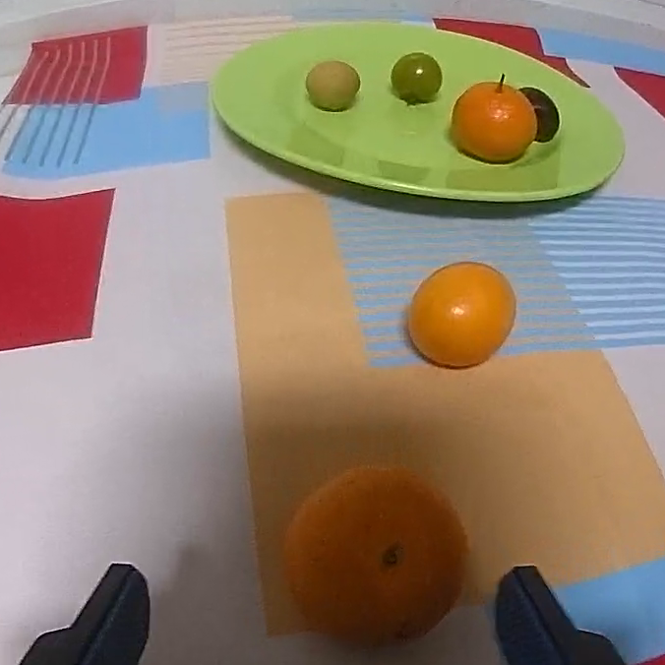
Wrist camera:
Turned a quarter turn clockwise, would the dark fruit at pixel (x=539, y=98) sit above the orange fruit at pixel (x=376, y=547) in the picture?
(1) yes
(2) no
2
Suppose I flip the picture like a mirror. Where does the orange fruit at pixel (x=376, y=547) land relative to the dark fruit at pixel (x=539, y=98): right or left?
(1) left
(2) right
2
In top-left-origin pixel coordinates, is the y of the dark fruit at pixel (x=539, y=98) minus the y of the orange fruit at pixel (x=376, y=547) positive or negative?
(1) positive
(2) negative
2
